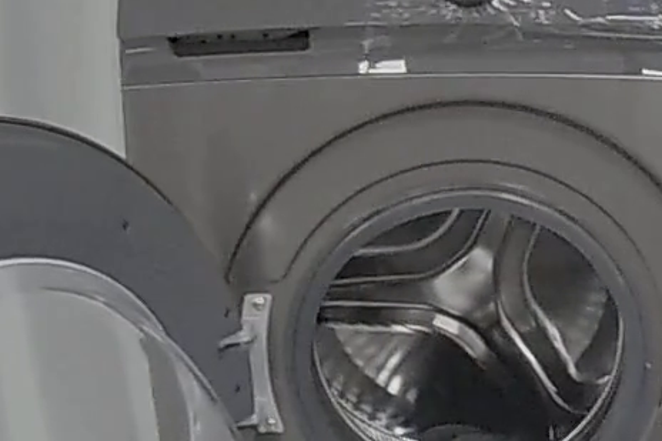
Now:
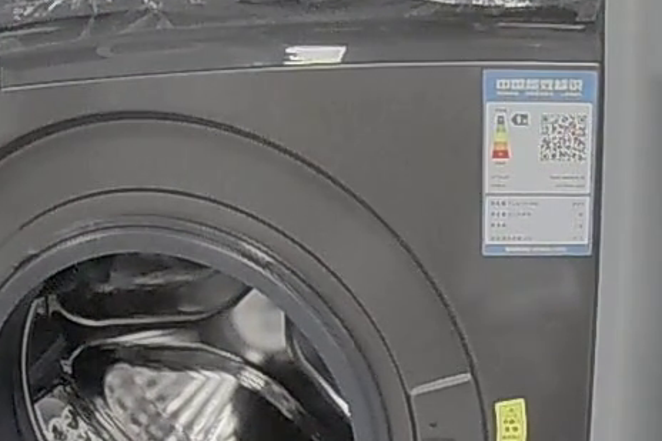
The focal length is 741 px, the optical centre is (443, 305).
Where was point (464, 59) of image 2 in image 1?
out of view
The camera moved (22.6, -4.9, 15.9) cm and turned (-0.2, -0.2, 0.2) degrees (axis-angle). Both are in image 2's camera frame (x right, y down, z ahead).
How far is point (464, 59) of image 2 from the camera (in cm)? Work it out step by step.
Match in image 1: out of view, so can't triangulate
Estimated depth ~ 41.7 cm
